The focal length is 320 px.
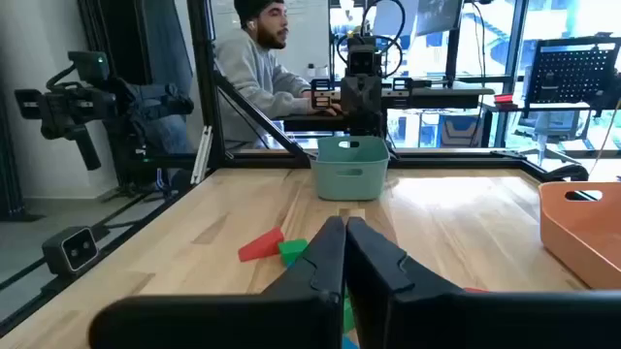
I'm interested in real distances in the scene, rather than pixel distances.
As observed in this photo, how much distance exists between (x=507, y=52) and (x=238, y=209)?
3.895m

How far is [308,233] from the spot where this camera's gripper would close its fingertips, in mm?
381

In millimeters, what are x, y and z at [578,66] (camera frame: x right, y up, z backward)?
(1635, 683, -1953)

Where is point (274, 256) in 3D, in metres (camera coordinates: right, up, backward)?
(-0.058, -0.110, -0.429)

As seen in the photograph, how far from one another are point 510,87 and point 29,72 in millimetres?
4514

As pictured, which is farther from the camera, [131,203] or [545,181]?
[131,203]

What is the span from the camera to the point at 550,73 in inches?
78.18

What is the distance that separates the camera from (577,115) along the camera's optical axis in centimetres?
297.4

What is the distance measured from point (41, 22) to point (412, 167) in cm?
293.2

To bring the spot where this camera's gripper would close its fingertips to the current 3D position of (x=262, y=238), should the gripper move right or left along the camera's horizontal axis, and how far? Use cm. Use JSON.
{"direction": "left", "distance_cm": 8.6}

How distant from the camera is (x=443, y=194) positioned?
0.609 meters

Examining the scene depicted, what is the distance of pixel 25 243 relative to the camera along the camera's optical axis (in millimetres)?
2101

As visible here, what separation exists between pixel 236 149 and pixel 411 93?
617 millimetres

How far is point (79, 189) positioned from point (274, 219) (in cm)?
302.5

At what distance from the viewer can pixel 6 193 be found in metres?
2.438

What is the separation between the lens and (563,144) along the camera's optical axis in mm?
3216

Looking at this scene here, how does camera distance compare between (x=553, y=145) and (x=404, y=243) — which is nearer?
(x=404, y=243)

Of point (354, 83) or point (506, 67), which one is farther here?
point (506, 67)

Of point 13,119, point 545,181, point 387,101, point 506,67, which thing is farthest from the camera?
point 506,67

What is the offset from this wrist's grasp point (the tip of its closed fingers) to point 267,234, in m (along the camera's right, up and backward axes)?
(-0.080, -0.063, -0.334)

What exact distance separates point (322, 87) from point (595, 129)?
3717 millimetres

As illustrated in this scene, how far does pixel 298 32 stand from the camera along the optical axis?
10.249 ft

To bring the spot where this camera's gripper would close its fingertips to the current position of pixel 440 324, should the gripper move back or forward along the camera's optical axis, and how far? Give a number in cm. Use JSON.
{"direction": "back", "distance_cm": 7.0}

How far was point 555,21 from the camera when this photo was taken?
321.3cm

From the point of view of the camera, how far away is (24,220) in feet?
7.995

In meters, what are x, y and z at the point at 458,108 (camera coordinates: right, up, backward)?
(0.480, 0.229, -1.067)

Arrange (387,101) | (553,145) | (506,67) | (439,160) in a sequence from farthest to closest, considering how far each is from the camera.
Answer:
(506,67) → (553,145) → (387,101) → (439,160)
